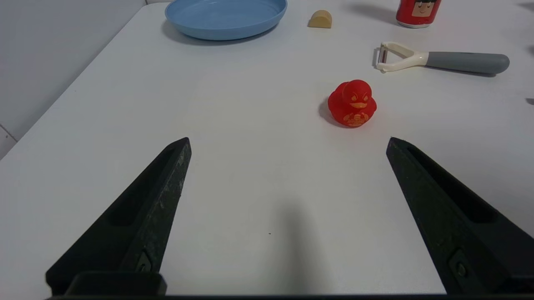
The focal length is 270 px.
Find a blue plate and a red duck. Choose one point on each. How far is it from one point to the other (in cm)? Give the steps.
Blue plate: pixel (217, 20), depth ~ 45.9 cm
Red duck: pixel (351, 101), depth ~ 23.8 cm
Difference in the image plane ~ 24.1 cm
Depth difference = 45.9 - 23.8 = 22.1 cm
Straight-line distance = sqrt(difference in the image plane**2 + depth difference**2) = sqrt(24.1**2 + 22.1**2) = 32.7 cm
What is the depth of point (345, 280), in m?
0.161
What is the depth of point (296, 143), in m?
0.246
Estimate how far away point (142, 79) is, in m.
0.334
